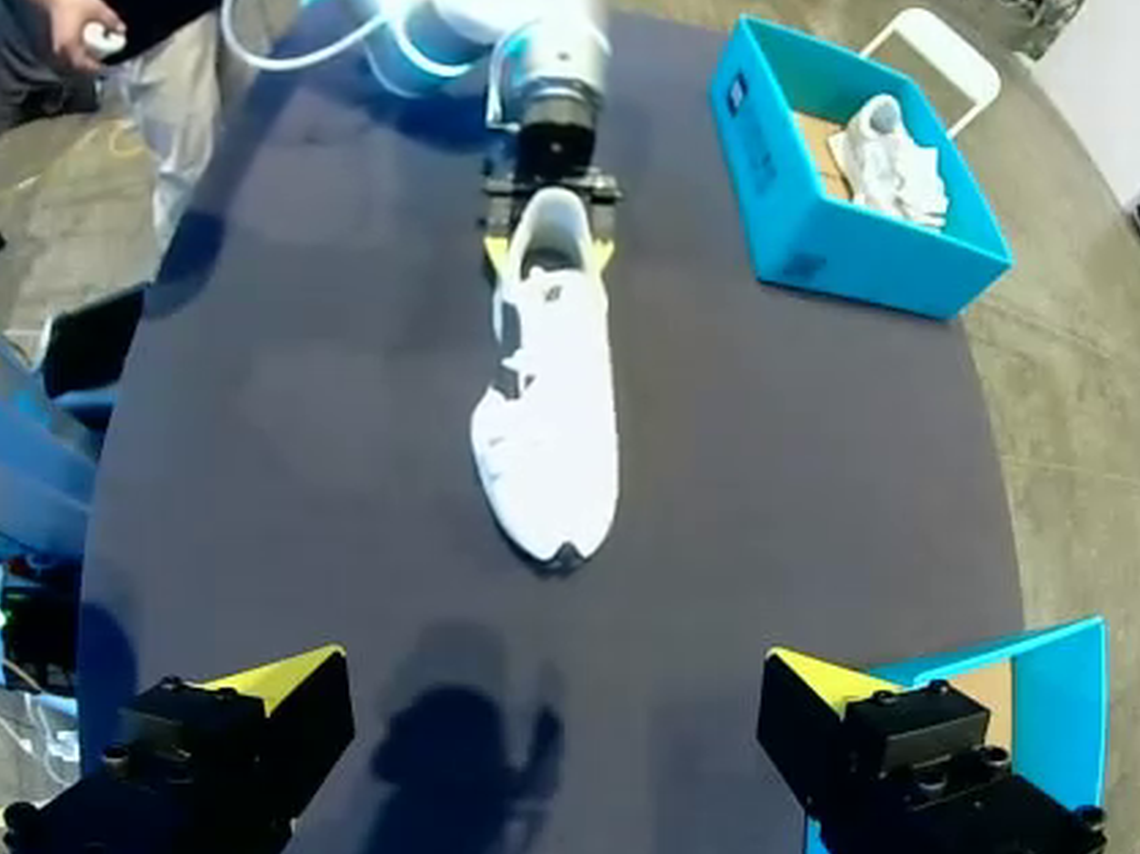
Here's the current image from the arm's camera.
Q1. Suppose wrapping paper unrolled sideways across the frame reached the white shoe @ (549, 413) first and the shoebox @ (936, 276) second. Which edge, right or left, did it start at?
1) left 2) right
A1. 1) left

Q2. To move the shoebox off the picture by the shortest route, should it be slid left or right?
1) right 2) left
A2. 1) right

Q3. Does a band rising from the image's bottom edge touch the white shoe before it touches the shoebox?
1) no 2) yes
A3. 2) yes

